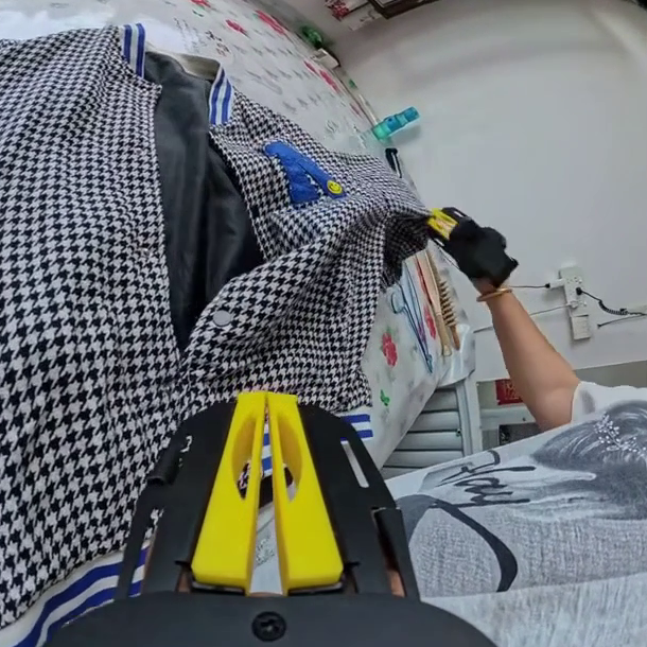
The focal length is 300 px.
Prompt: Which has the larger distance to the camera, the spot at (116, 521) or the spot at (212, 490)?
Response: The spot at (116, 521).

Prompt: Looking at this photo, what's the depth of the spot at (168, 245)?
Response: 30.5 centimetres.

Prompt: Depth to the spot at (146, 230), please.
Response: 28.4 centimetres.

